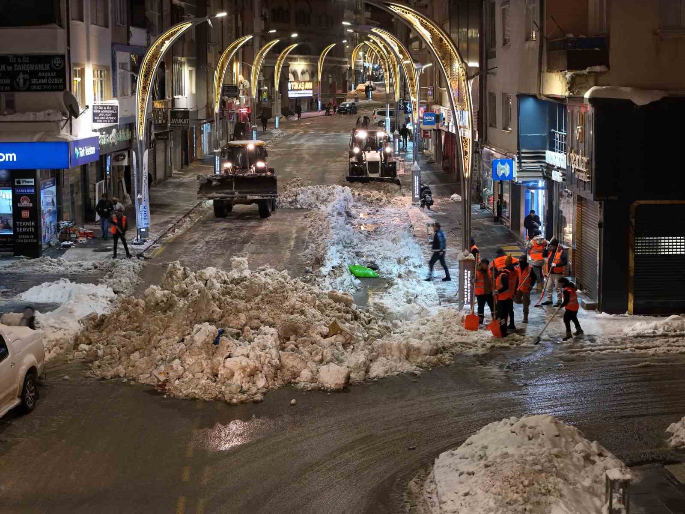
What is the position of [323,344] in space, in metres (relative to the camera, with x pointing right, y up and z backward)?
(-0.33, -1.56, -16.86)

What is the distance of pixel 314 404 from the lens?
1481 centimetres

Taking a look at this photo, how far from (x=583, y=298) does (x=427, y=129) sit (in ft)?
146

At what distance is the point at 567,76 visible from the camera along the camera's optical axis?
22281 millimetres

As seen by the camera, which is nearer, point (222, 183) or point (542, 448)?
point (542, 448)

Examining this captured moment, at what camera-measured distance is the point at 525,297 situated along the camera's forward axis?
65.9ft

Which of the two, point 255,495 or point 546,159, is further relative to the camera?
point 546,159

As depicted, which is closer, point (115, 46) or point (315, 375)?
point (315, 375)

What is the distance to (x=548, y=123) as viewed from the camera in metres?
27.9

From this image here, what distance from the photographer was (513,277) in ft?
62.9

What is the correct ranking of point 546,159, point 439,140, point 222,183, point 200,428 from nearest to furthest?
point 200,428 → point 546,159 → point 222,183 → point 439,140

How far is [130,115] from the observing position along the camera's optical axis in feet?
127

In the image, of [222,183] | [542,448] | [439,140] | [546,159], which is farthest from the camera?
[439,140]

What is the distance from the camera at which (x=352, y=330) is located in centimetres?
1778

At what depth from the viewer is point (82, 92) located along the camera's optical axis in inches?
1270

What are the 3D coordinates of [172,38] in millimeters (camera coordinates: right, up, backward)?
(-5463, 7017, -30391)

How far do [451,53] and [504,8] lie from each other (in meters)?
12.3

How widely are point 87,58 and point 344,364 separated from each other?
805 inches

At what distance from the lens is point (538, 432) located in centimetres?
1126

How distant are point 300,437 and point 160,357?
12.9ft

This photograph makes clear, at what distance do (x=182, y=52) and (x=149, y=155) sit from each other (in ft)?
35.1

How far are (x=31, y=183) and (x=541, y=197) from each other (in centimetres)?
1538

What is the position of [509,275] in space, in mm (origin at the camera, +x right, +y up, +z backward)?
(3295, -368, -18703)
